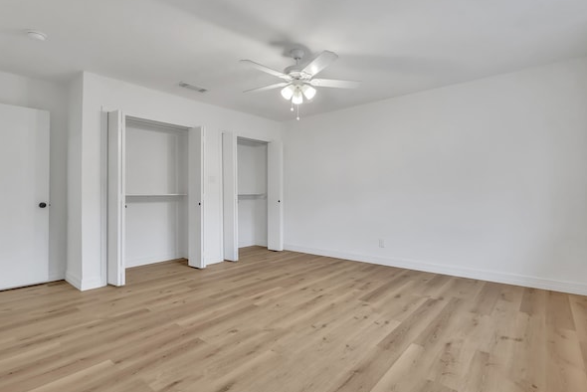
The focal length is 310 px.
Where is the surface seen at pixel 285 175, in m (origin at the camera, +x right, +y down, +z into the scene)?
(-0.16, -0.39, 6.02)

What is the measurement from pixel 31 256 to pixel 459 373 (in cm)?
453

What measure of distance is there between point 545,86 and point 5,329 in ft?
18.6

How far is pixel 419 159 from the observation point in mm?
4371

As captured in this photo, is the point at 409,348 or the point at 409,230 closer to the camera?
the point at 409,348

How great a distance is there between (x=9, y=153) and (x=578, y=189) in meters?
6.26

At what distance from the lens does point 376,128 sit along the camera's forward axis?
479 cm

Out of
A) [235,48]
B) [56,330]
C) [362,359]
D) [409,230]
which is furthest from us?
[409,230]

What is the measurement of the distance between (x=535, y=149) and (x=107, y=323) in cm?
467

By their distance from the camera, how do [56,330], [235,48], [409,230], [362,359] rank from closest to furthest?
1. [362,359]
2. [56,330]
3. [235,48]
4. [409,230]

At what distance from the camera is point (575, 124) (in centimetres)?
327

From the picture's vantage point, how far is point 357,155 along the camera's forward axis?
5.01 m

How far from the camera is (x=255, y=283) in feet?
12.5

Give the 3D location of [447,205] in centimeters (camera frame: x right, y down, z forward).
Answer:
(205, 12, 413)

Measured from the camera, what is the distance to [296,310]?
293 centimetres

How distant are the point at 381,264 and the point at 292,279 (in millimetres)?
1536

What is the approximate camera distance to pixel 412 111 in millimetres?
4417

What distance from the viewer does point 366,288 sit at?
3621 millimetres

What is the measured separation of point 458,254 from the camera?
13.3 feet

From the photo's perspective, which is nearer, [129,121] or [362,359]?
[362,359]

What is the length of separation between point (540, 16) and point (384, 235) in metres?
3.10

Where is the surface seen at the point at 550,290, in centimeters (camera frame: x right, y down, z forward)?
(282, 103, 341)

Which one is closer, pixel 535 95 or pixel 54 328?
pixel 54 328
